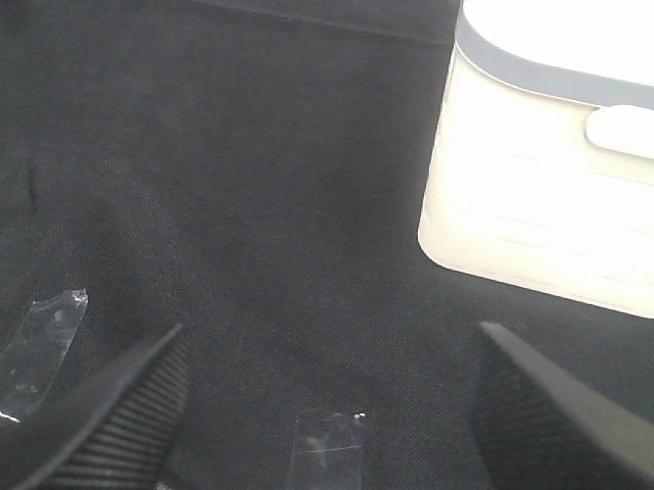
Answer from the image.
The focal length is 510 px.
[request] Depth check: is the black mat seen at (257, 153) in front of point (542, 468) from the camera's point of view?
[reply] no
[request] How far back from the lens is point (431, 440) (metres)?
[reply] 0.331 m
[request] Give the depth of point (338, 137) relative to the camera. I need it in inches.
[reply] 20.0 in
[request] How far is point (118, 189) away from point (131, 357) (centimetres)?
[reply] 37.3 cm
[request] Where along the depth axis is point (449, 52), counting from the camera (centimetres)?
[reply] 61.8 cm
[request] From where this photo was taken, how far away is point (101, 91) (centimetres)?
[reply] 51.7 cm
